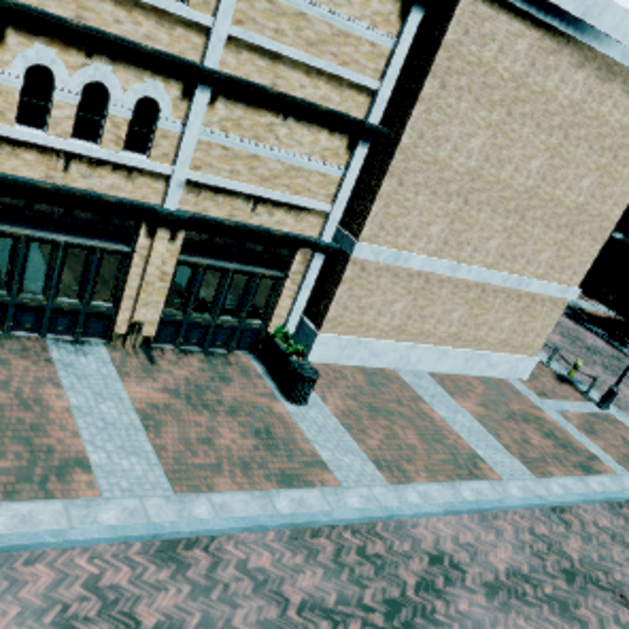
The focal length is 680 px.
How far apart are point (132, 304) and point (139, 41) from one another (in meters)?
5.33

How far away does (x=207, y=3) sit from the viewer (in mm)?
12941

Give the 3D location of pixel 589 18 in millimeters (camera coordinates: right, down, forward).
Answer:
(6388, -6797, 17023)

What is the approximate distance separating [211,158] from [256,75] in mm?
1816

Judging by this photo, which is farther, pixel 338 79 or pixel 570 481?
pixel 570 481

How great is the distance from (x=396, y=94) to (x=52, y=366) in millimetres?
10046

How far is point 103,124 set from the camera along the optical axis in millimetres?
13175

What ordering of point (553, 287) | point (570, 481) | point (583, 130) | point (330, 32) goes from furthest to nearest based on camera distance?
point (553, 287)
point (583, 130)
point (570, 481)
point (330, 32)

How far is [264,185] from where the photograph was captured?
602 inches

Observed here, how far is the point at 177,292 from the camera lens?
15.9 m

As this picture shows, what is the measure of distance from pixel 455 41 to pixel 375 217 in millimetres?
4176

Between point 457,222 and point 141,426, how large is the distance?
403 inches

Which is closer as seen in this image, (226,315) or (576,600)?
(576,600)

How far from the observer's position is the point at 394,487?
1433 centimetres

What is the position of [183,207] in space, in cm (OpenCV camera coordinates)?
(-278, -219, 1461)

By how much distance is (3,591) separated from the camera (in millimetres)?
8638

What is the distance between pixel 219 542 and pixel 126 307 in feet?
20.5

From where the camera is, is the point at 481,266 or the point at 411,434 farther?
the point at 481,266

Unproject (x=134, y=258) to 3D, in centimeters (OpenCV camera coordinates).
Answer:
(-385, -114, 1463)

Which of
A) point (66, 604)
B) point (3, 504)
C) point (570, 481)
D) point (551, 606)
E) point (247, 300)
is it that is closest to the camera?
point (66, 604)

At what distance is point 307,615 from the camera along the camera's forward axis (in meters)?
10.3

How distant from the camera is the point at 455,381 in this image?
21.2 metres

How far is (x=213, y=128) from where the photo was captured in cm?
1411
